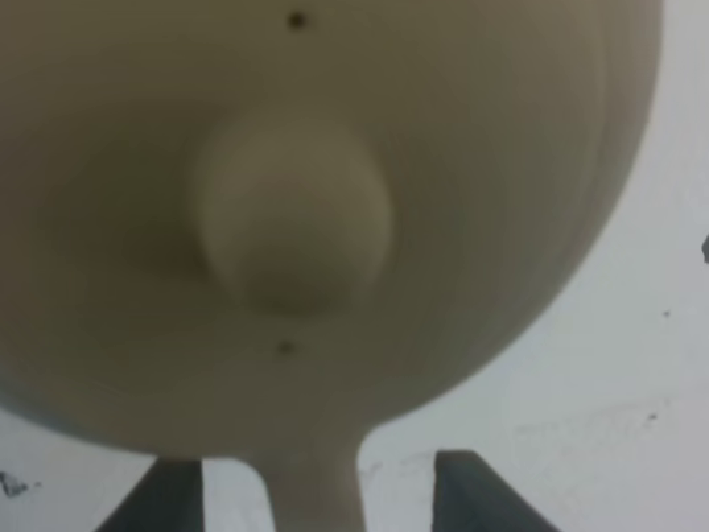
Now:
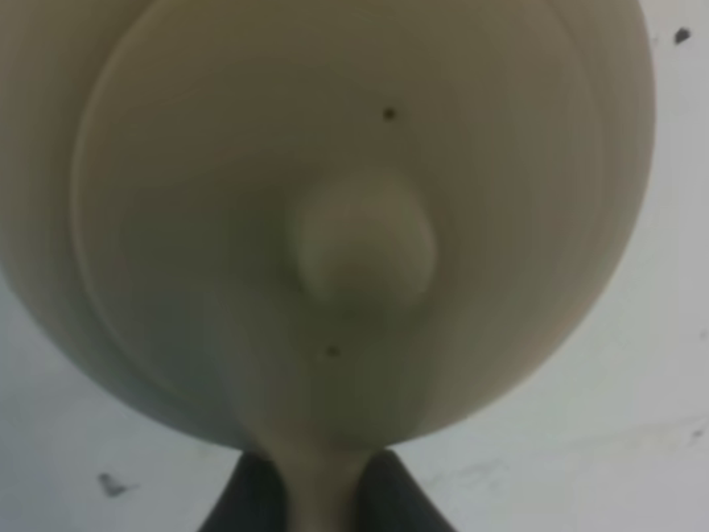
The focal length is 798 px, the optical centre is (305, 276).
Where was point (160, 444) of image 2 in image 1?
[64, 439]
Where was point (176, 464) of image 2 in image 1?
[83, 459]
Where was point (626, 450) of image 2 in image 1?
[579, 434]
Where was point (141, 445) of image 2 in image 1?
[42, 440]
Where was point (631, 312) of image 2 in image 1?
[592, 289]
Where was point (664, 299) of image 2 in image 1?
[628, 275]
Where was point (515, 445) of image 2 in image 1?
[462, 431]
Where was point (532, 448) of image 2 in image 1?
[480, 433]
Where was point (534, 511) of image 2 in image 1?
hidden
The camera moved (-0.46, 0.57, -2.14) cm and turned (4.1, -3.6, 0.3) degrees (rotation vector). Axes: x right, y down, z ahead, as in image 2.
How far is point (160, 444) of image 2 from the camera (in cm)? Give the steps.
In image 1: (64, 439)
Lens distortion: small
Corrected for the turn = (64, 439) rotated by (-4.1, 3.6, -0.3) degrees = (115, 497)
Disparity in y = 497 − 444 = 53 px
Pixels from centre = 497 − 276 = 221 px
Depth = (focal length × move down − pixels from centre × move ahead) ÷ disparity = (798 × 0.57 − 221 × (-2.14)) ÷ 53 = (454.86 − (-472.94)) ÷ 53 = 927.8 ÷ 53 = 17.5 cm
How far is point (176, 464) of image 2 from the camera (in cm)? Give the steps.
In image 1: (83, 459)
Lens distortion: small
Corrected for the turn = (83, 459) rotated by (-4.1, 3.6, -0.3) degrees = (134, 518)
Disparity in y = 518 − 464 = 54 px
Pixels from centre = 518 − 276 = 242 px
Depth = (focal length × move down − pixels from centre × move ahead) ÷ disparity = (798 × 0.57 − 242 × (-2.14)) ÷ 54 = (454.86 − (-517.88)) ÷ 54 = 972.74 ÷ 54 = 18.0 cm
